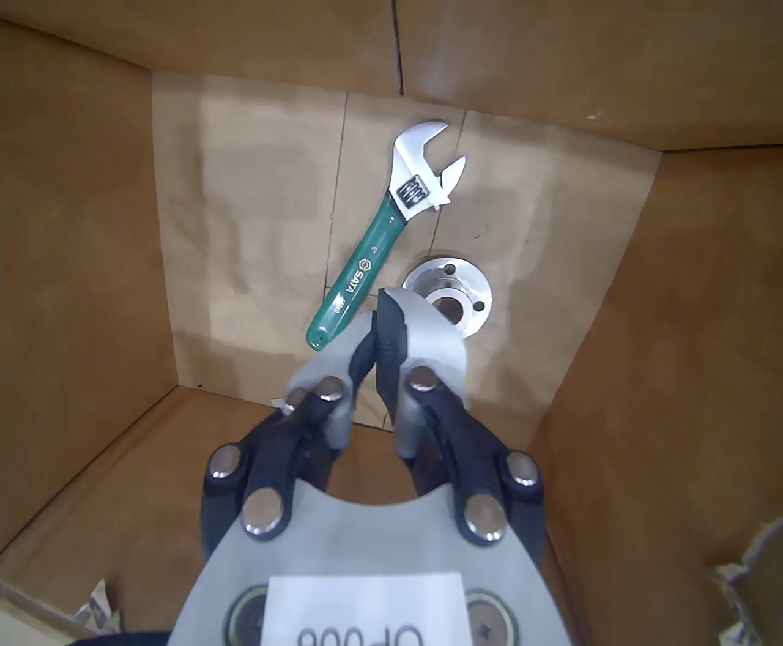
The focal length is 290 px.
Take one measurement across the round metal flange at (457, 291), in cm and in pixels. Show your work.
Actual span: about 5.5 cm
Opposite edges: (421, 262), (488, 316)
Span in pixels = sqrt((488 - 421)^2 + (316 - 262)^2) = 86 px
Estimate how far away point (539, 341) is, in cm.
19.3
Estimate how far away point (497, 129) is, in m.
0.148
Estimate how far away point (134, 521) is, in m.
0.149
